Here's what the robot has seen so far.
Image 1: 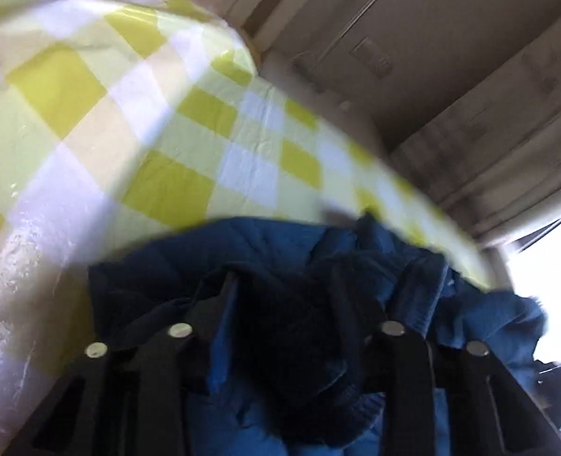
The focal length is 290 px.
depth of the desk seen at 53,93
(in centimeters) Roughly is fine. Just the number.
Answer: 11
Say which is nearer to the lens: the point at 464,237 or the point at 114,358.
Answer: point at 114,358
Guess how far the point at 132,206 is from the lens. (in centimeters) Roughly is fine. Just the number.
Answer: 16
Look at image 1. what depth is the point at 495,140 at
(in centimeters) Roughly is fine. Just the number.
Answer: 77
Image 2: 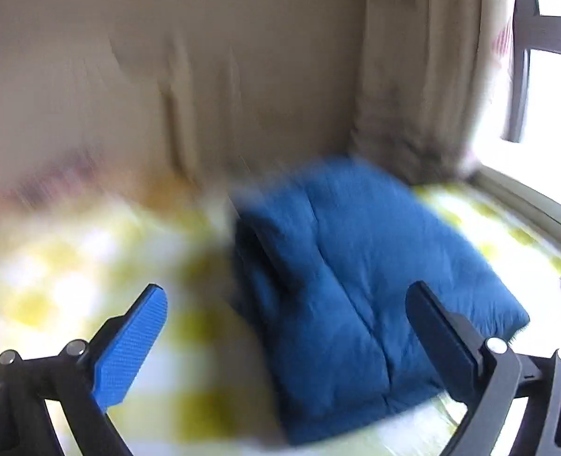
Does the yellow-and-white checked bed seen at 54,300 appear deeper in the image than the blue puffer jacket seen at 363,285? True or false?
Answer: True.
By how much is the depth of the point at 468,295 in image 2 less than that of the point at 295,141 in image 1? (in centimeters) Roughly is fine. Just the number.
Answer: 13
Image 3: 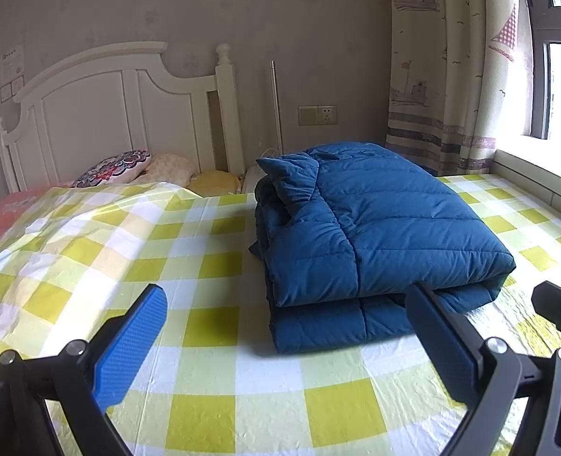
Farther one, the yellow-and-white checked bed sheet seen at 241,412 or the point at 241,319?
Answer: point at 241,319
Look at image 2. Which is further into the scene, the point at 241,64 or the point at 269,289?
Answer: point at 241,64
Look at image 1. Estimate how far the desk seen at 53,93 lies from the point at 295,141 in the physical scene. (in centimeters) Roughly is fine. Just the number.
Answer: 26
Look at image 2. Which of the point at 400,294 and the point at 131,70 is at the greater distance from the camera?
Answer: point at 131,70
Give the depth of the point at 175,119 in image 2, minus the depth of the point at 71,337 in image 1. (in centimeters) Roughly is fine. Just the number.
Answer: 93
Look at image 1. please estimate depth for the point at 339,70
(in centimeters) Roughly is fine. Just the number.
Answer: 97
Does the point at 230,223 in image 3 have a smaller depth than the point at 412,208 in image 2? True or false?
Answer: False.
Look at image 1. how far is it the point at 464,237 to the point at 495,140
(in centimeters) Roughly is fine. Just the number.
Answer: 48
